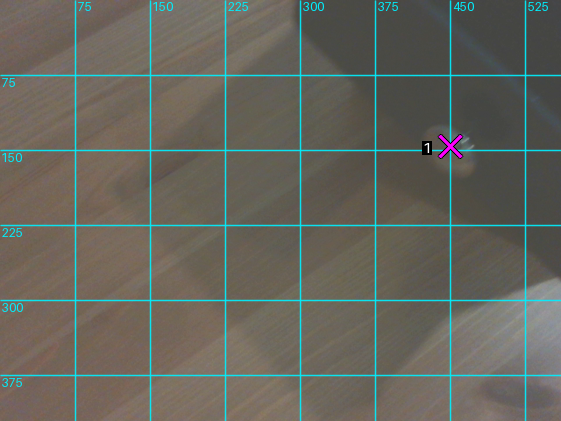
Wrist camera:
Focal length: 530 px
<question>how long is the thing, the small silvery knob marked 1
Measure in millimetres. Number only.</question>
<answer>18</answer>
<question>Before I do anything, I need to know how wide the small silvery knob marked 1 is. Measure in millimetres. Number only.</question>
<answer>12</answer>
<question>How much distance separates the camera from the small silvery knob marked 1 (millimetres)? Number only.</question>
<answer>161</answer>
